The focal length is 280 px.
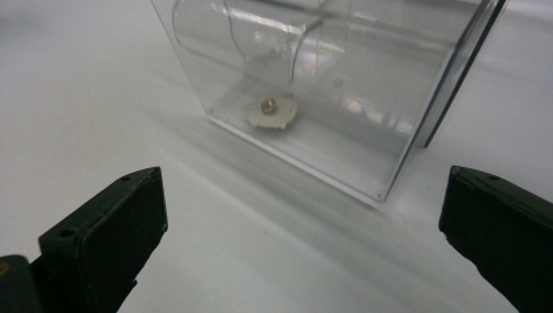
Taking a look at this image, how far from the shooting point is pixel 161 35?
0.300 meters

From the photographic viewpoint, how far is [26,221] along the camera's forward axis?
7.09 inches

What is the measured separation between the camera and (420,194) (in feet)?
0.534

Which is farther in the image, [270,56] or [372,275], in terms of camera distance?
[270,56]

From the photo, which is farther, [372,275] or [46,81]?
[46,81]

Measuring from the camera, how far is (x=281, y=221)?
16.2 centimetres

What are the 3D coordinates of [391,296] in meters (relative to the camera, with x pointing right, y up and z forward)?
(0.055, -0.067, 0.134)

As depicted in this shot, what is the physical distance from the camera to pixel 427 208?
0.518ft

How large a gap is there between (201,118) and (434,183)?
16.6cm

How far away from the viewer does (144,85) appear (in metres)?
0.251

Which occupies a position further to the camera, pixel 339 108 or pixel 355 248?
pixel 339 108

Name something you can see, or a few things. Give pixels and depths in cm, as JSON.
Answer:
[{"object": "small pale disc", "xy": [273, 112], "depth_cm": 21.3}]

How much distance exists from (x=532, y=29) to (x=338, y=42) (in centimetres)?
16.3

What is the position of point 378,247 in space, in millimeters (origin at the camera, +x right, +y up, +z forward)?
(54, -48, 148)

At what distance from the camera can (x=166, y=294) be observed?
14.5 cm

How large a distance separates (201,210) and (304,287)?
0.244ft

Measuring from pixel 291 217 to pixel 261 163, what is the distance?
0.043m

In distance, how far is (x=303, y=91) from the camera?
0.223m
